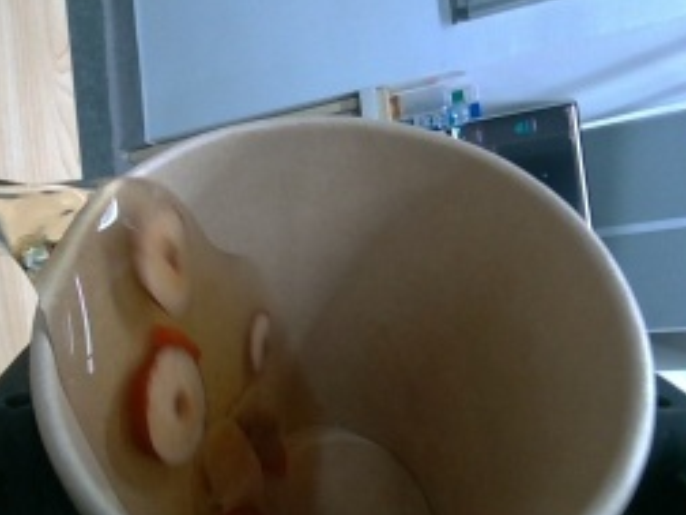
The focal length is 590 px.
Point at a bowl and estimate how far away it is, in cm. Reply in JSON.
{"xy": [447, 377], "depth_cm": 11.4}
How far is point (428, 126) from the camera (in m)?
1.518
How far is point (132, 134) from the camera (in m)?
1.649
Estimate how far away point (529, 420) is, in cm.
8.8
